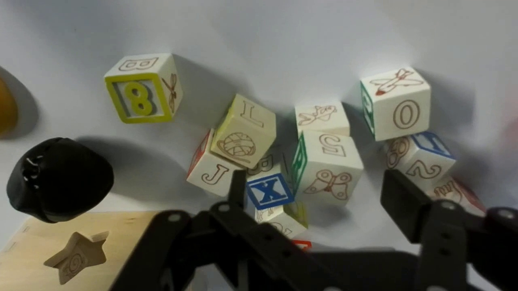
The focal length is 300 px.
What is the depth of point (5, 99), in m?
0.197
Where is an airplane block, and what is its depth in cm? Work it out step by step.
Location: (322, 117)
Edge pixels: (297, 124), (347, 117)
Size in the image = √((347 - 297)² + (124 - 117)²) = 50 px
True size ≈ 3.0 cm
Distance from the camera = focal length × true size / size in the image = 300 × 3.0 / 50 = 18.0 cm
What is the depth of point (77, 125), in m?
0.214
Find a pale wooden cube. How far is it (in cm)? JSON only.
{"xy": [396, 91], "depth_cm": 16.4}
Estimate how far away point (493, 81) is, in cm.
18.7
